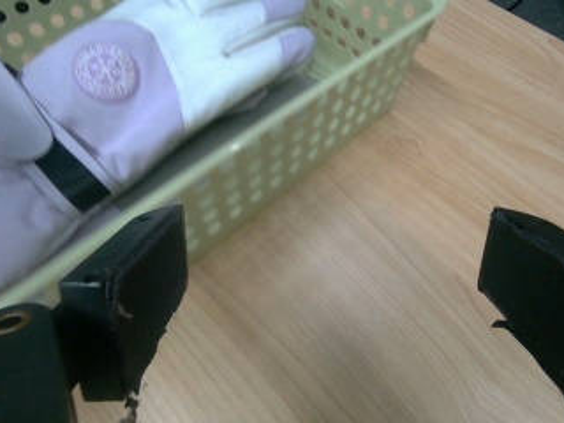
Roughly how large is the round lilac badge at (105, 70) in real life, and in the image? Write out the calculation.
True span ≈ 2.9 cm
Edge pixels: (105, 44), (105, 99)
Span in pixels = 99 − 44 = 55 px
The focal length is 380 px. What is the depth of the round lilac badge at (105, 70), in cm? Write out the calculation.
Depth = focal length × true span / span in pixels = 380 × 2.9 / 55 = 20.0 cm
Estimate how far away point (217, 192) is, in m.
0.180
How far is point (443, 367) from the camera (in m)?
0.197
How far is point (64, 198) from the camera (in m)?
0.173
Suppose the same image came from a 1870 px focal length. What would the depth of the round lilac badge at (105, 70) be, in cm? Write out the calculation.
Depth = focal length × true span / span in pixels = 1870 × 2.9 / 55 = 98.6 cm
